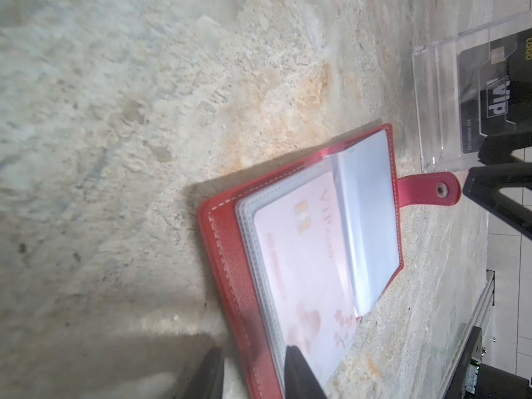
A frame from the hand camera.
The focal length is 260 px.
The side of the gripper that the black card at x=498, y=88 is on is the right.
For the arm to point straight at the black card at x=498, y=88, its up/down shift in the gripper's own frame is seventy-five millimetres up.
